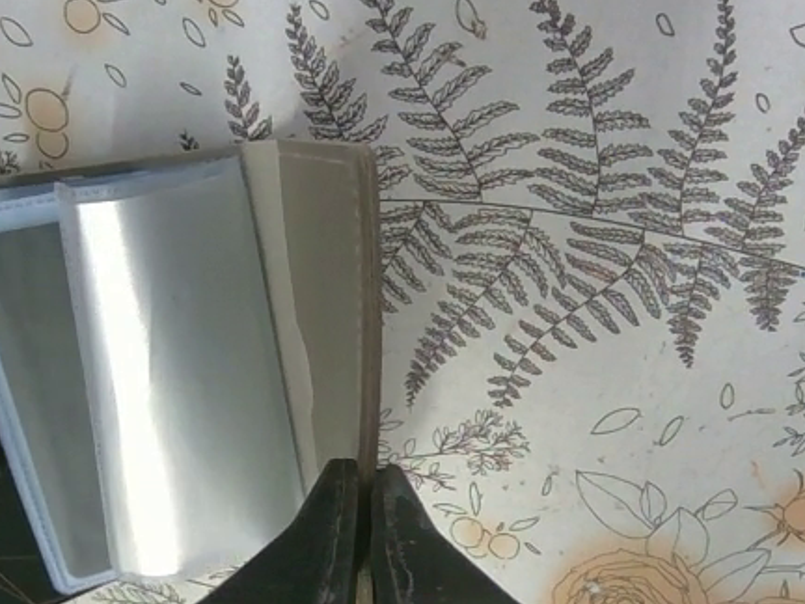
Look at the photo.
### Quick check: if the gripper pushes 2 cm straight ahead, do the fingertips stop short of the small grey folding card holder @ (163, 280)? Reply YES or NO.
YES

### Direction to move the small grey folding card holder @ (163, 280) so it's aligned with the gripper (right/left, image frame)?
right

